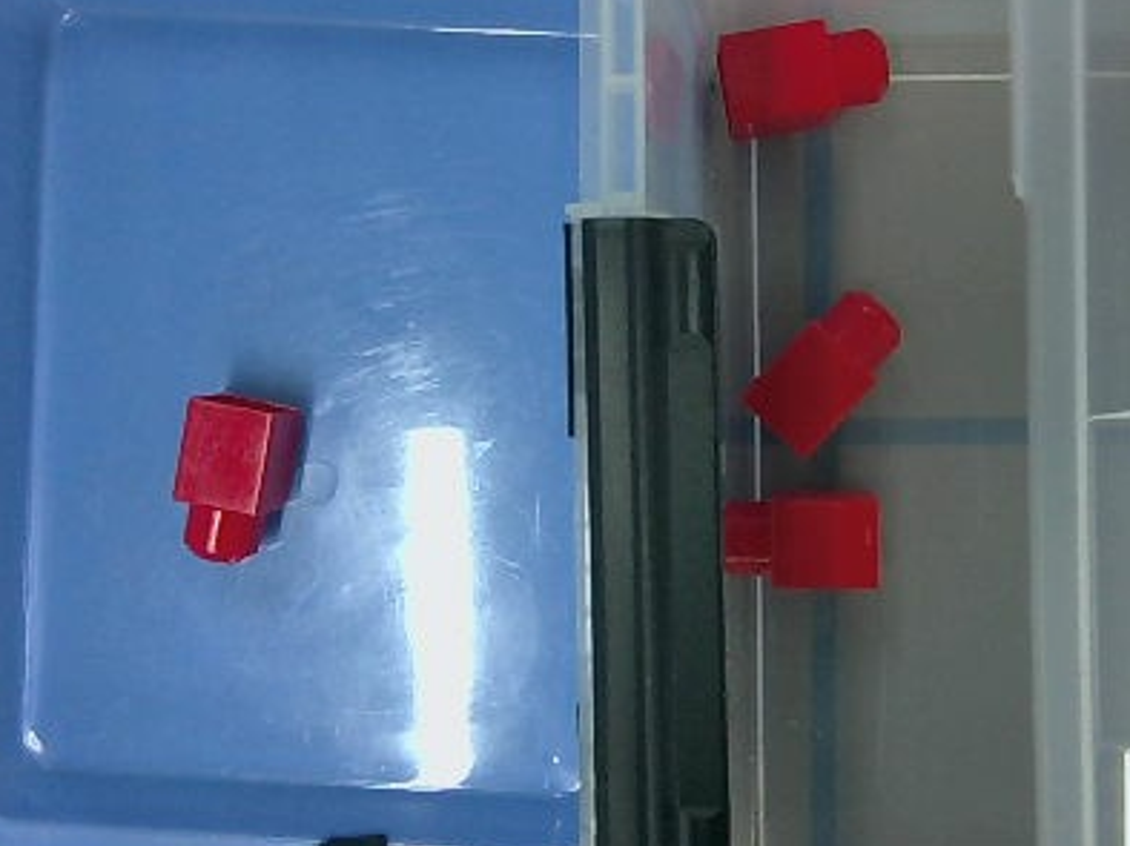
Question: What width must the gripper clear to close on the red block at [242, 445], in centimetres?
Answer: 3.8 cm

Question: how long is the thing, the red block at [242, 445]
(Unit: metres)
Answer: 0.057 m

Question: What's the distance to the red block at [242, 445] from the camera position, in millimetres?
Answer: 460 mm

